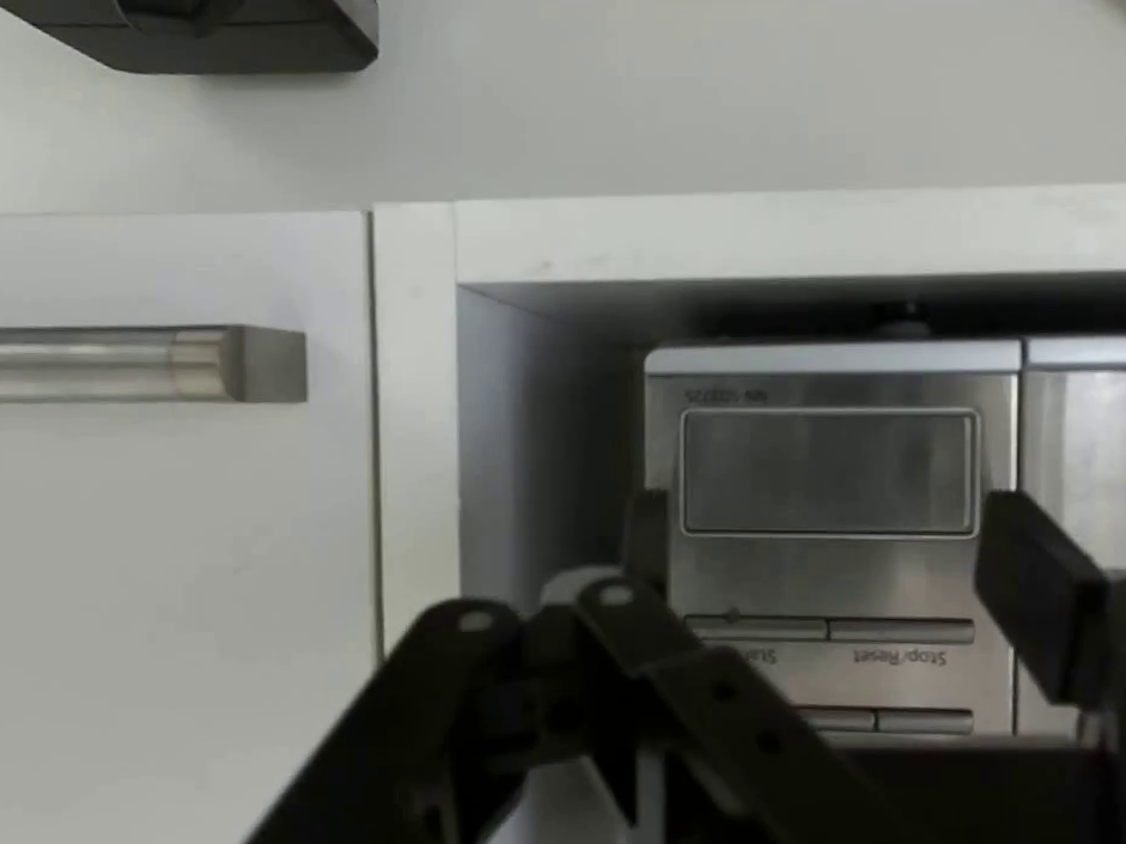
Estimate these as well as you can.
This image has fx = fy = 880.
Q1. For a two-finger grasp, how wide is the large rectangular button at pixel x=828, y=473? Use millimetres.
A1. around 29 mm

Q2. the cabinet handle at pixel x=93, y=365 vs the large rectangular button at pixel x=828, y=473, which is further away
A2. the large rectangular button

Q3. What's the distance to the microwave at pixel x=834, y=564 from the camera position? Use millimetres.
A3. around 205 mm

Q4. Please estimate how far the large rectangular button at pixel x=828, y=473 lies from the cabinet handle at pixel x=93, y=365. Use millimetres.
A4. around 156 mm

